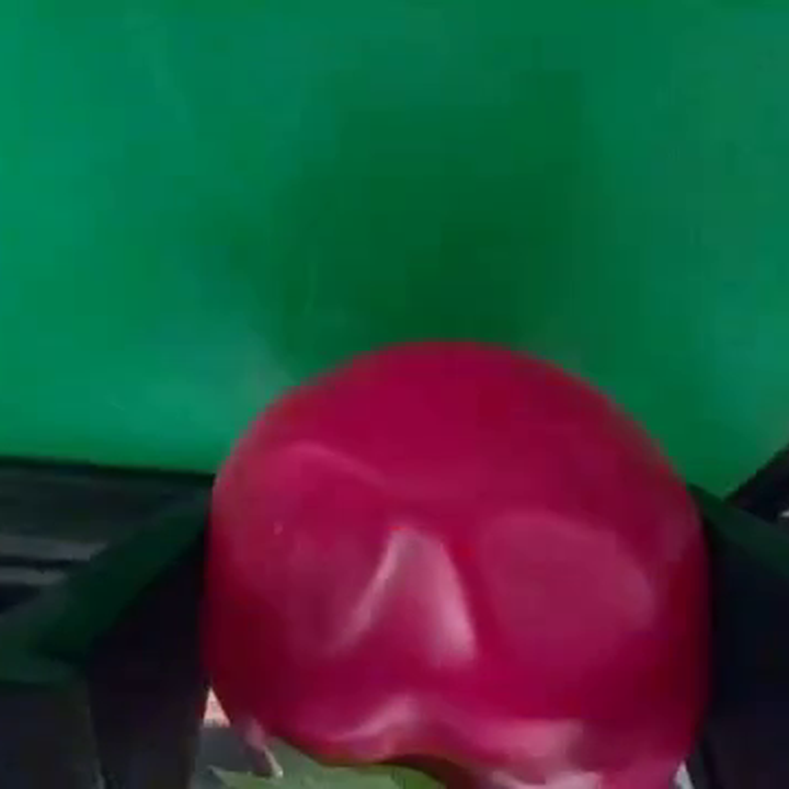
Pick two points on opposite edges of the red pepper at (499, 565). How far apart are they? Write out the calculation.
True size ≈ 5.9 cm
Opposite edges: (209, 559), (704, 570)
Apparent size = sqrt((704 - 209)^2 + (570 - 559)^2) = 495 px
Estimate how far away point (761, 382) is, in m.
0.142
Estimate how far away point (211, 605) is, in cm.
8.6
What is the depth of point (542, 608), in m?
0.074
